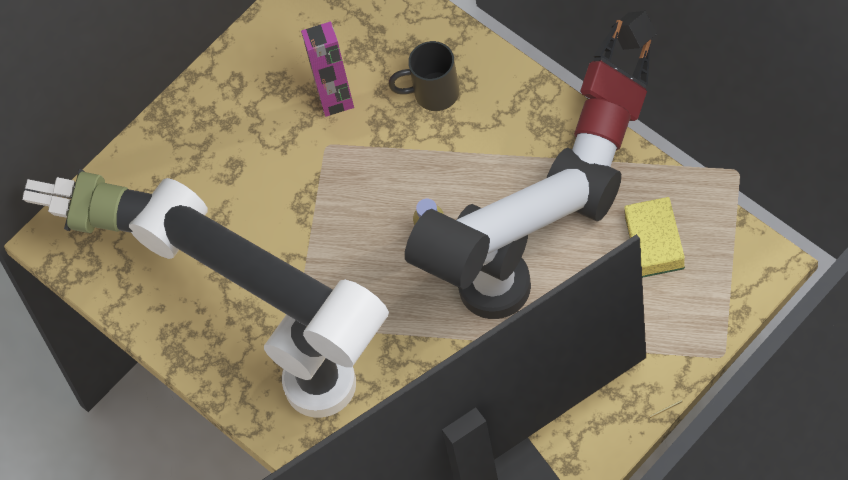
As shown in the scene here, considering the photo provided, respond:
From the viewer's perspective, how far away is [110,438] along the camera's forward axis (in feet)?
14.502

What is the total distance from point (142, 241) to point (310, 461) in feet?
2.200

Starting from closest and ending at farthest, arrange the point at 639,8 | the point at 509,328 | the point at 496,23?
the point at 509,328
the point at 639,8
the point at 496,23

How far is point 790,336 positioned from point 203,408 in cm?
101.9

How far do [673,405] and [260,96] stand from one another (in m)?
0.836

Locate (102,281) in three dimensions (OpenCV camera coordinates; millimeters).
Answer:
(-491, 63, 3846)

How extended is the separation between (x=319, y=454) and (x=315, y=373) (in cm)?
42.2

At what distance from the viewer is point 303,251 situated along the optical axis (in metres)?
3.835

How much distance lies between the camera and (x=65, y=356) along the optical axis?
4.259 meters

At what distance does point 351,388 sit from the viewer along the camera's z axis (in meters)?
3.691

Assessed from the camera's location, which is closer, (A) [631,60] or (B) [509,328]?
(B) [509,328]

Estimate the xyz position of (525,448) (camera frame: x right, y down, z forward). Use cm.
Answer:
(14.7, 30.1, 364.0)

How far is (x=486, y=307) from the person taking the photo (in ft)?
12.209

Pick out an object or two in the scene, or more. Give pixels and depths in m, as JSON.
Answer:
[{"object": "box", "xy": [327, 68], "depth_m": 3.821}, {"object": "sponge", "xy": [656, 236], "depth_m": 3.743}]

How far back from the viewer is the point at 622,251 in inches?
129.21

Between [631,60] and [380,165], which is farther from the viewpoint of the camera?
[631,60]

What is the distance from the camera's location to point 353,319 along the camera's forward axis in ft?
11.098

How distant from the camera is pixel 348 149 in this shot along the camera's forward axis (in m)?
3.908
